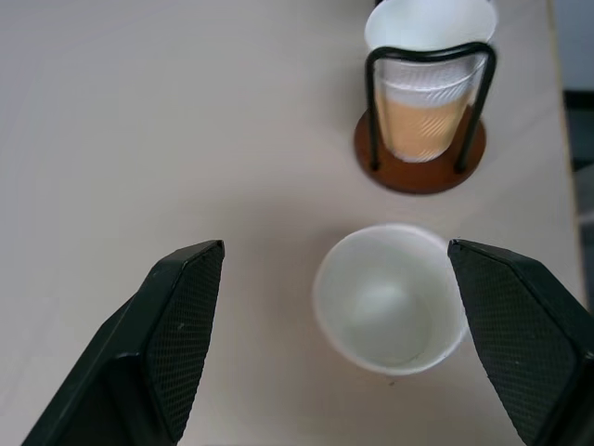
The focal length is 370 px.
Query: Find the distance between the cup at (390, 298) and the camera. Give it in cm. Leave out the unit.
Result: 25.0
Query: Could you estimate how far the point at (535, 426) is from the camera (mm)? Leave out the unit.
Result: 67
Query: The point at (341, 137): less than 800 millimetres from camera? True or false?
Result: true
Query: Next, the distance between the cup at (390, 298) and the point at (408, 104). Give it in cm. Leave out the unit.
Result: 12.8
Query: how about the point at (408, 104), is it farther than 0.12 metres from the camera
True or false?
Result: true
